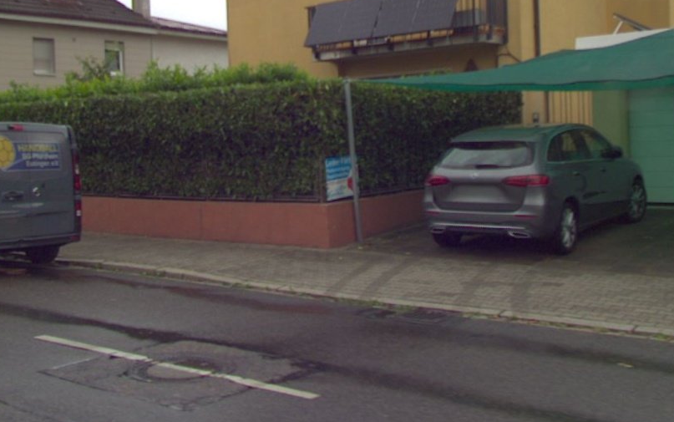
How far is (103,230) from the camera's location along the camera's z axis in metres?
14.4

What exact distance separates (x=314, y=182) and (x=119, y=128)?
12.6 feet

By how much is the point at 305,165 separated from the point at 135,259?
2.78m

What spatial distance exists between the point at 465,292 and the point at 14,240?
18.5ft

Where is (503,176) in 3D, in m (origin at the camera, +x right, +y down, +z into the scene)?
(1.96, -0.41, 10.27)

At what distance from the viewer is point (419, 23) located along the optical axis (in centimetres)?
1648

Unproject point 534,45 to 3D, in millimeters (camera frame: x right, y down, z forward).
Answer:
(4007, -3312, 17468)

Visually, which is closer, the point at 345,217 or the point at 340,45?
the point at 345,217

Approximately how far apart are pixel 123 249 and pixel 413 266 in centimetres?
490

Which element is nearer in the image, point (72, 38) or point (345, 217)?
point (345, 217)

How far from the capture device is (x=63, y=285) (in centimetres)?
992

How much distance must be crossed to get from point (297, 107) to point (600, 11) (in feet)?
39.3

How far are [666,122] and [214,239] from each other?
772 centimetres

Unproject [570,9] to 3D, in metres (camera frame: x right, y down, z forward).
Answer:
(5.20, -4.42, 19.17)

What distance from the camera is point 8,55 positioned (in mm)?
28031

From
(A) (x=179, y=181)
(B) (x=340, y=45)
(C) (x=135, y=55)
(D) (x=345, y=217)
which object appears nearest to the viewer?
(D) (x=345, y=217)

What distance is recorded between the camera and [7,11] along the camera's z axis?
27.6 metres

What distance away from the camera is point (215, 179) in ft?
42.9

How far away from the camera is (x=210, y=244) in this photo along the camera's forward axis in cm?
1292

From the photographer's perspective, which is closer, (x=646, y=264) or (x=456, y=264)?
(x=646, y=264)

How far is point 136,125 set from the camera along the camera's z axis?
13.4 meters

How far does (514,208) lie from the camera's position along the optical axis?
33.6 feet

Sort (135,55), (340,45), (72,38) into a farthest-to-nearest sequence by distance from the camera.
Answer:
(135,55) > (72,38) > (340,45)
